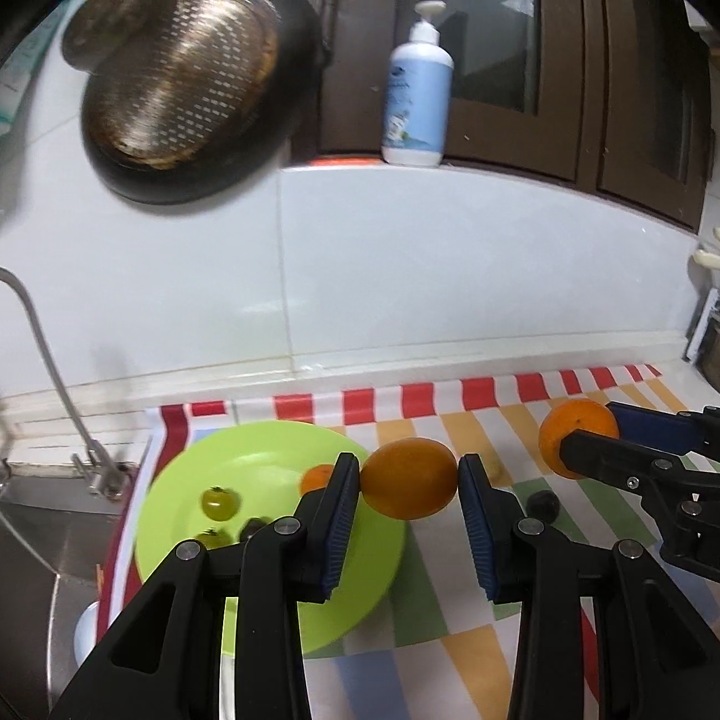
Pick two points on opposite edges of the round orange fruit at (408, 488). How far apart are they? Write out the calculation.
Actual span ≈ 3.1 cm
Opposite edges: (408, 437), (408, 519)
Span in pixels = 519 - 437 = 82 px
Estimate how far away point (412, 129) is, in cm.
24.8
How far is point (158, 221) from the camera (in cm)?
21.7
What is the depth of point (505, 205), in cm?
30.3
